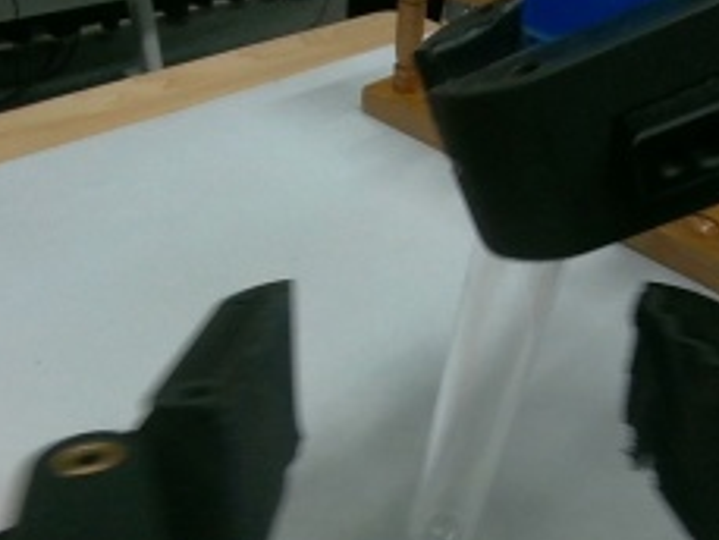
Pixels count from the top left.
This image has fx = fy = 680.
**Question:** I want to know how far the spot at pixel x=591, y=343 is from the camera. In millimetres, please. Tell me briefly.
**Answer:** Close to 250 millimetres.

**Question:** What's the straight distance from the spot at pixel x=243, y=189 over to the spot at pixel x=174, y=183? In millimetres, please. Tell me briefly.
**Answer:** 33 millimetres

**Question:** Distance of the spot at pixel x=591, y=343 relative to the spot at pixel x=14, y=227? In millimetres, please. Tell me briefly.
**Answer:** They're about 243 millimetres apart.

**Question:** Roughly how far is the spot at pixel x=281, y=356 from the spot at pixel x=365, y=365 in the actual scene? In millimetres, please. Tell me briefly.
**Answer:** Approximately 148 millimetres.

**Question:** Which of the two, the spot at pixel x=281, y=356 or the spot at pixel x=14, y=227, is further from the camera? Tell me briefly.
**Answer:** Looks like the spot at pixel x=14, y=227.

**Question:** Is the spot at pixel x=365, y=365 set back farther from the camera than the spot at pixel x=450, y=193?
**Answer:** No

